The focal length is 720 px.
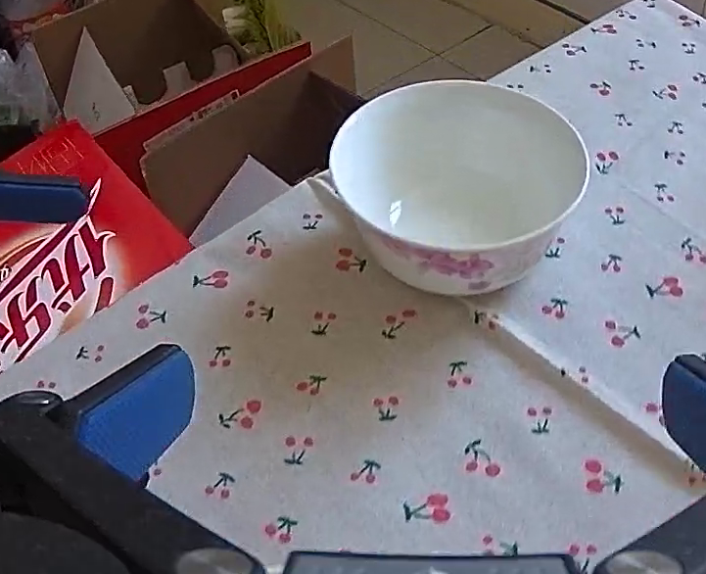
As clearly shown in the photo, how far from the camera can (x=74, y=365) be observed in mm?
324

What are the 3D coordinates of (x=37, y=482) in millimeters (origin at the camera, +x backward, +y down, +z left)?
(-77, 23, 37)

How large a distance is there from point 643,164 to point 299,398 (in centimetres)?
22.0

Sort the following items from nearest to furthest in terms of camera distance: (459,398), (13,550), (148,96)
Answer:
(13,550)
(459,398)
(148,96)

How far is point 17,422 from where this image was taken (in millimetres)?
91

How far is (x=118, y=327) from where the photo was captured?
0.33 meters

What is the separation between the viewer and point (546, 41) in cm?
135.5

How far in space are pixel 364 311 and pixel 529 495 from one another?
11.1 centimetres

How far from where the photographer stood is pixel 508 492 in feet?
0.89

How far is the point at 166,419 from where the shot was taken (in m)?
0.12

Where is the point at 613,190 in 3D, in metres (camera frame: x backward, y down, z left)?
(-0.358, -0.048, -0.134)

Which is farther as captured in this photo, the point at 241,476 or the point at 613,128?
the point at 613,128

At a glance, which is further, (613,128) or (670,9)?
(670,9)

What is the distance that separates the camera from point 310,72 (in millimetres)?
811

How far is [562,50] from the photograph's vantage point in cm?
43.9

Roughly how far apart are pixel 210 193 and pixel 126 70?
0.38m

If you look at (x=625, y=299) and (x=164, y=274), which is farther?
(x=164, y=274)

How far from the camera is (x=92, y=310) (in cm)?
51.9

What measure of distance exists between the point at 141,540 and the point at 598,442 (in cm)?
24.5

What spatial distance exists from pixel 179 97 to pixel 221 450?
1.912ft

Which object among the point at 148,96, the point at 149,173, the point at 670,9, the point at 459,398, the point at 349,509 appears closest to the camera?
the point at 349,509

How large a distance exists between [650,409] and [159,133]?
0.65 m

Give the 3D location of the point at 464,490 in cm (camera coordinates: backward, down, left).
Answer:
(-27.3, 7.9, -4.1)
